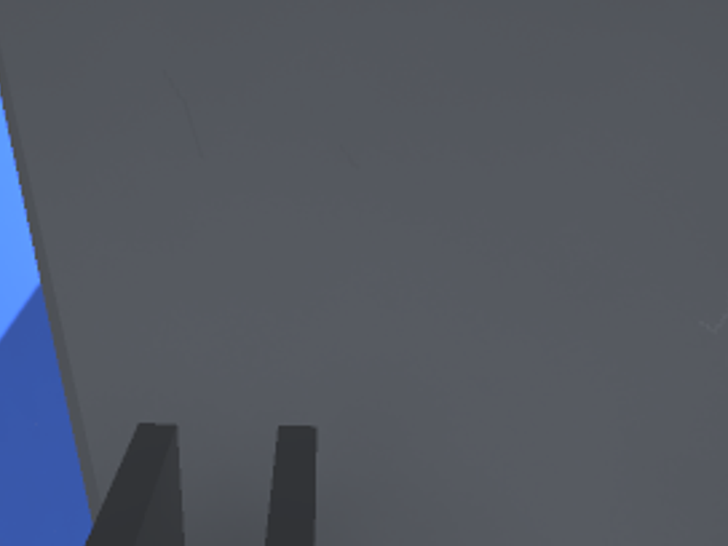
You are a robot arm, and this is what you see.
Looking from the camera, how much further away is the spot at pixel 228,153 than the spot at pixel 480,477, in m?

0.022 m

How far is the spot at pixel 520,4 from me, looking through this camera, in m?

0.143 m

For the spot at pixel 426,38 and the spot at pixel 434,322, which is farther from the camera?

the spot at pixel 426,38

Tell me how far into the scene the spot at pixel 499,285 sits, measured from the camera. Use m.

0.119 m

distance the spot at pixel 520,4 and the spot at pixel 504,413
Use m.

0.068 m

The spot at pixel 504,413 is less than 0.18 m from camera, true? Answer yes or no.

yes

Judging from the image, how far is the spot at pixel 434,322 from the spot at pixel 480,477, in m?

0.022 m

